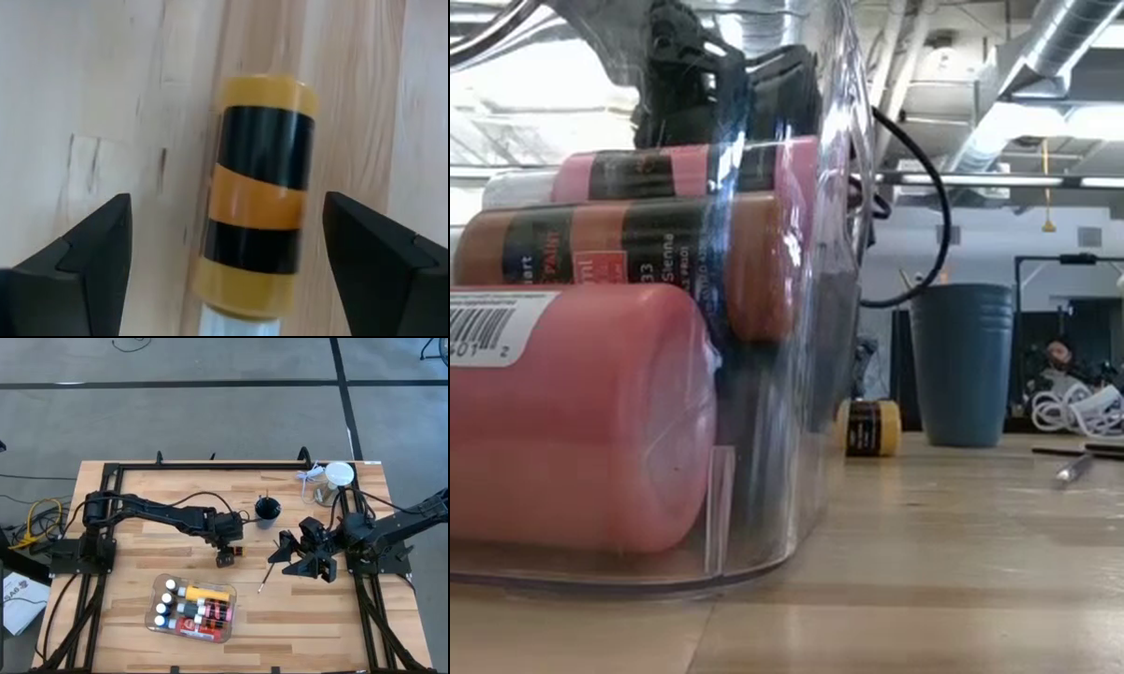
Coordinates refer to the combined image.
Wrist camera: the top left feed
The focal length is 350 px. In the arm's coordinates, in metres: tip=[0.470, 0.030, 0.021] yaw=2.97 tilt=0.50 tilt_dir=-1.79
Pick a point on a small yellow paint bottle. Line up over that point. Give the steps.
Small yellow paint bottle: pixel (261, 214)
Spot straight below the gripper: (225, 213)
Gap right in the picture ≈ 0.009 m
Gap up in the picture ≈ 0.000 m
Picture right, in the arm's axes = (cos(yaw), sin(yaw)) = (cos(2.97), sin(2.97)) = (-0.985, 0.171)
Picture up, in the arm's axes = (-sin(yaw), cos(yaw)) = (-0.171, -0.985)
Move = gap right × picture right + gap up × picture up = 0.009 × (-0.985, 0.171) + 0.000 × (-0.171, -0.985) = (-0.009, 0.002) m
Target = tip + move = (0.470, 0.030) + (-0.009, 0.002) = (0.461, 0.032) m
Distance to move = √((-0.009)² + 0.002²) = 0.009 m
Lined up to begin with (within 0.02 m)? 0.009 < 0.02, so yes
